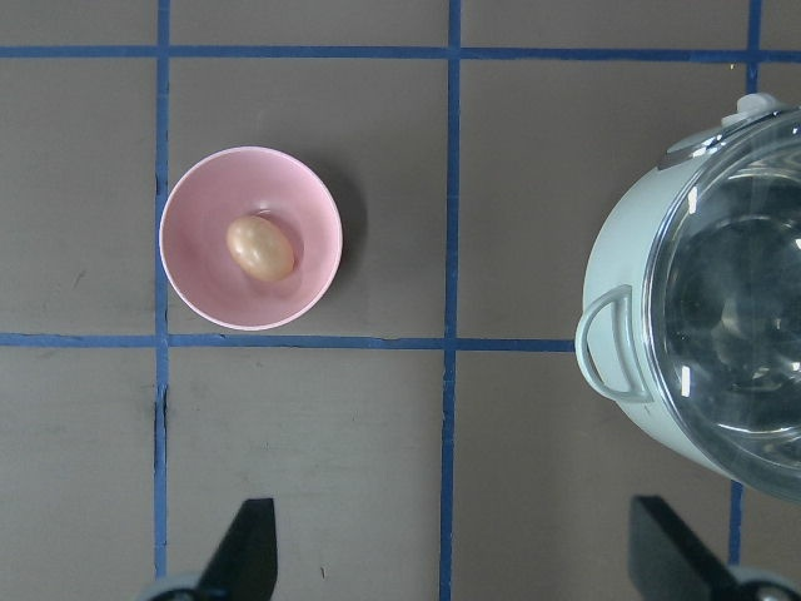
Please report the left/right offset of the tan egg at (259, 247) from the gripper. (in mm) left 127 millimeters
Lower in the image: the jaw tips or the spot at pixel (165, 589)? the spot at pixel (165, 589)
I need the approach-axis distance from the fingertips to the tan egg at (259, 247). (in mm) 306 millimeters
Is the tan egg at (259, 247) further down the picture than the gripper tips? no
